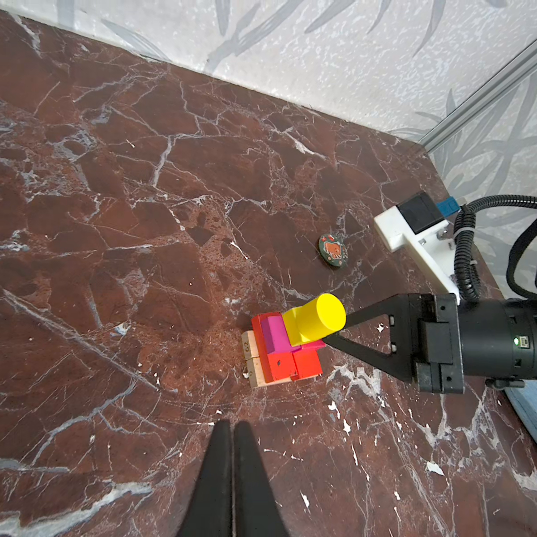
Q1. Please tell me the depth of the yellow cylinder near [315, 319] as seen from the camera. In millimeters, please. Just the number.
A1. 247

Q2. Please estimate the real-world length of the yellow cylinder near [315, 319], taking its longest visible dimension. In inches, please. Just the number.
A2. 2.1

